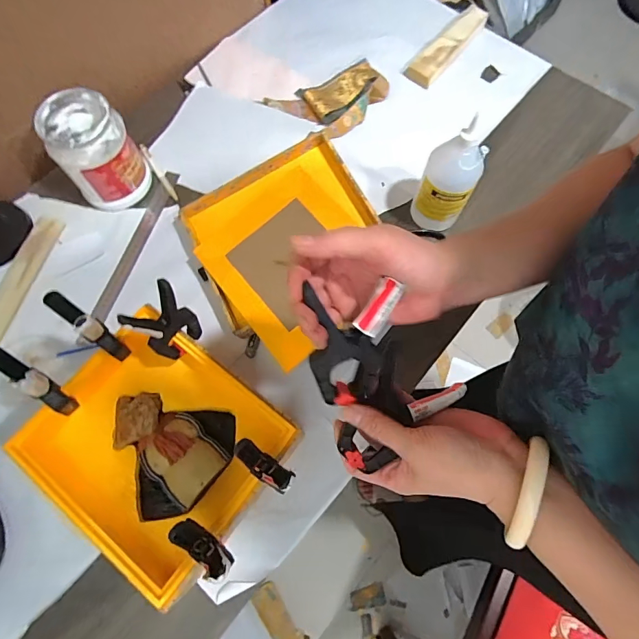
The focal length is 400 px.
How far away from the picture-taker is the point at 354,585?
116.1cm

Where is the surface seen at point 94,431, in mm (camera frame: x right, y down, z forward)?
(-273, 135, 486)

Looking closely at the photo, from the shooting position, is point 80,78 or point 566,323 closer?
point 566,323

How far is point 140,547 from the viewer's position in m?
0.439

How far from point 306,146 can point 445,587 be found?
1.211 meters

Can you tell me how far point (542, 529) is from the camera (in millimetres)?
272

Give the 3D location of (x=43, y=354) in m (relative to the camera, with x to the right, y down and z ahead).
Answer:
(-0.408, 0.051, 0.593)

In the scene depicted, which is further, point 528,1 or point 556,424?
point 528,1

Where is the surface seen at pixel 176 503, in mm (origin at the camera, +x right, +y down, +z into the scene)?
(-162, 209, 456)

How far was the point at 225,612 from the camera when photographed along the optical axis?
1.609ft

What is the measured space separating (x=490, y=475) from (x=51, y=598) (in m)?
0.544

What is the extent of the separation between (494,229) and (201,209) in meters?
0.470

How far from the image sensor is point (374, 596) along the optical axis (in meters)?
1.145

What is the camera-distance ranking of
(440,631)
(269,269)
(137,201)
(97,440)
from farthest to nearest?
(440,631) → (137,201) → (269,269) → (97,440)

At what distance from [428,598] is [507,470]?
1103mm

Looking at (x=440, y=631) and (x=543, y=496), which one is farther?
(x=440, y=631)

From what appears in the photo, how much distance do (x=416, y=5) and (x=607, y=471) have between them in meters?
1.045

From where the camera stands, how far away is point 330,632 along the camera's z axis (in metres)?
1.100

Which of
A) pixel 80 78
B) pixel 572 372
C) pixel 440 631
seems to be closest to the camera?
pixel 572 372

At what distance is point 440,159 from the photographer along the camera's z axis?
557 millimetres

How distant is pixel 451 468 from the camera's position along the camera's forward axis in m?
0.288

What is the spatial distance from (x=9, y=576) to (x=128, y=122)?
2.989 feet

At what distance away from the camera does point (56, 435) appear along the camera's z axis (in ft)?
1.526
